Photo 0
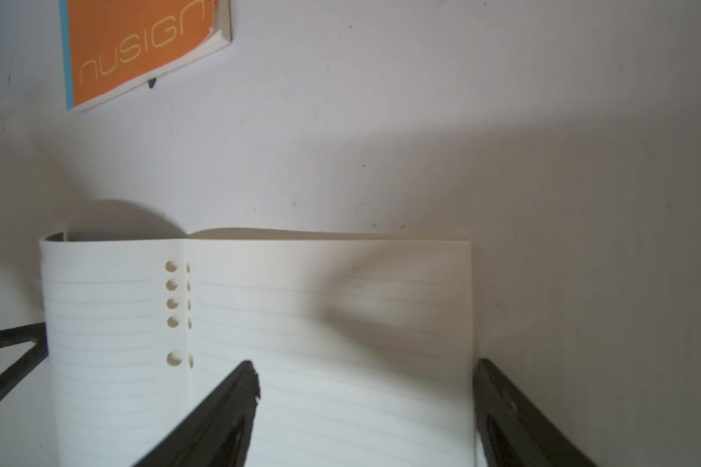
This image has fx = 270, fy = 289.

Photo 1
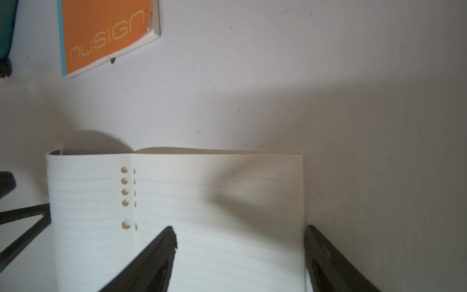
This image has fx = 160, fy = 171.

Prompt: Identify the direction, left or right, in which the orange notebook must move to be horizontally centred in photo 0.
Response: right

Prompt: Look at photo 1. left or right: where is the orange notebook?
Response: left

